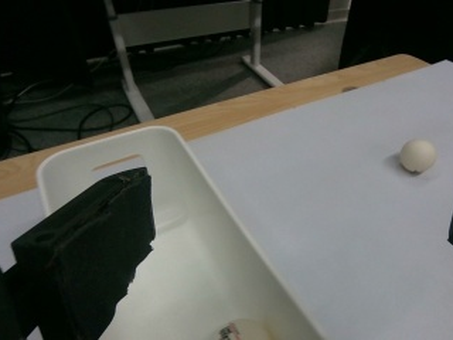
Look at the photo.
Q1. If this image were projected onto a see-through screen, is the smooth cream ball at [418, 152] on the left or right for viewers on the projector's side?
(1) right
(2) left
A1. (1)

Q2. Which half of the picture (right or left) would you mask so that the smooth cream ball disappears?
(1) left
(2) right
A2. (2)

